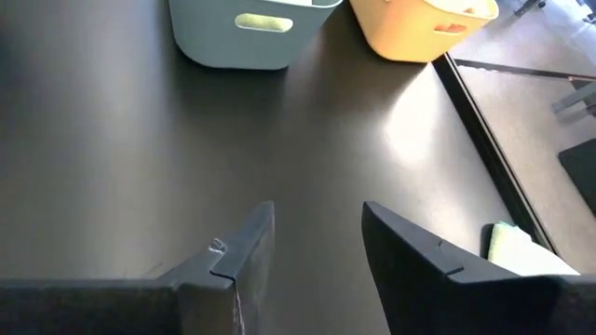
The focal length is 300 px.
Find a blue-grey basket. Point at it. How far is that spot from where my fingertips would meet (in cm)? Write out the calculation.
Where the fingertips would meet: pixel (326, 219), depth ≈ 10.9 cm
Blue-grey basket: pixel (237, 33), depth ≈ 31.6 cm
Ahead = object depth - fingertip depth = 31.6 - 10.9 = 20.7 cm
Right of the fingertips ≈ -7.3 cm
Down from the fingertips ≈ -15.8 cm
Distance = √(ahead² + right² + down²) = √(20.7² + (-7.3)² + (-15.8)²) = 27.0 cm
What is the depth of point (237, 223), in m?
0.303
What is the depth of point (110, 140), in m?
0.291
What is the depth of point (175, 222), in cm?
28.1
